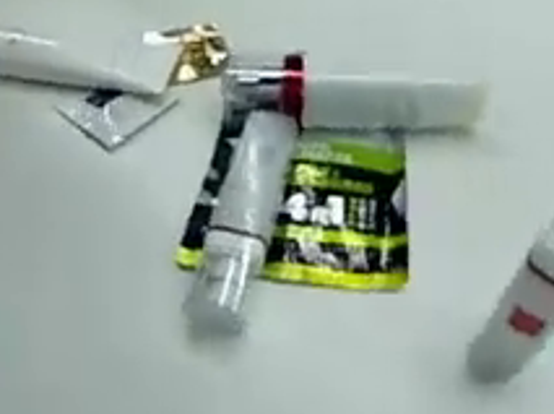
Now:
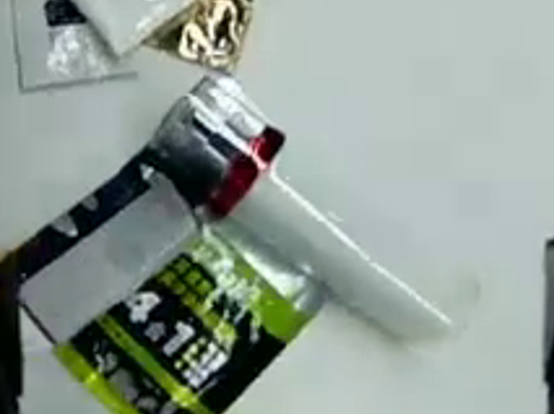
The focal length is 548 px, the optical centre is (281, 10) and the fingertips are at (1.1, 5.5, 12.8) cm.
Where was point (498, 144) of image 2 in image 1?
[433, 13]
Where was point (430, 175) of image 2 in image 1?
[406, 49]
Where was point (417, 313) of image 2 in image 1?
[466, 91]
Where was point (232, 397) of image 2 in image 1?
[402, 220]
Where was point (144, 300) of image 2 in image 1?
[295, 202]
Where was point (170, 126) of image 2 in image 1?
[228, 94]
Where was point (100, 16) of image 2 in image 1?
[131, 81]
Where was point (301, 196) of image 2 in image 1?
[339, 75]
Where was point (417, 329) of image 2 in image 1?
[470, 103]
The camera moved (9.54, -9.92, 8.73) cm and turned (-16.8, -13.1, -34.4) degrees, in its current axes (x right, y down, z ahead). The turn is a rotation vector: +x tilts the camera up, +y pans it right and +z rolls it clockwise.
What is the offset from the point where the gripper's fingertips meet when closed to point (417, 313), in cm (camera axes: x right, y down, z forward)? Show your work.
Same point in image 1: (466, 91)
Lens distortion: too large to triangulate
Estimated depth ≈ 21.4 cm
Right of the camera ≈ 6.1 cm
Down from the camera ≈ 13.7 cm
Offset = (right, down, depth) − fingertips = (6.1, 13.7, 21.4) − (1.1, 5.5, 12.8) = (5.0, 8.2, 8.6) cm
Would closing now pinch that exact spot? no
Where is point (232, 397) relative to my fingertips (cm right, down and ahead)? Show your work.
Same point in image 1: (402, 220)
Lens distortion: too large to triangulate
Estimated depth ≈ 19.4 cm
Right of the camera ≈ -2.1 cm
Down from the camera ≈ 16.8 cm
Offset = (right, down, depth) − fingertips = (-2.1, 16.8, 19.4) − (1.1, 5.5, 12.8) = (-3.2, 11.3, 6.6) cm
Would closing now pinch that exact spot? no
